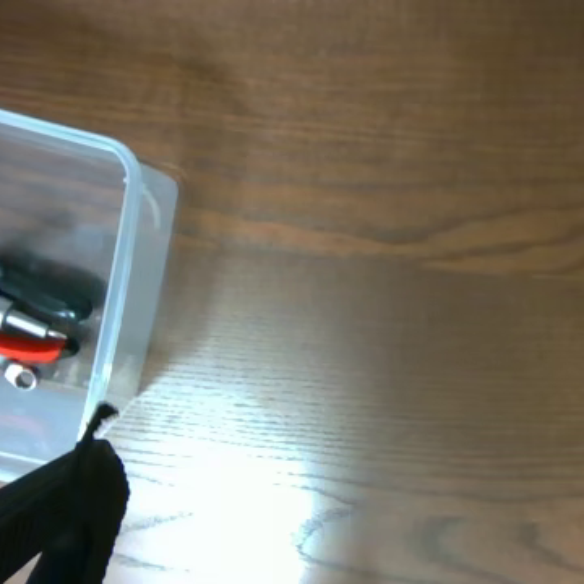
- The container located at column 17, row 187 is on the left or the right of the end effector?
- I'm going with left.
- how far forward must the claw go to be level with the container
- About 274 millimeters along the axis.
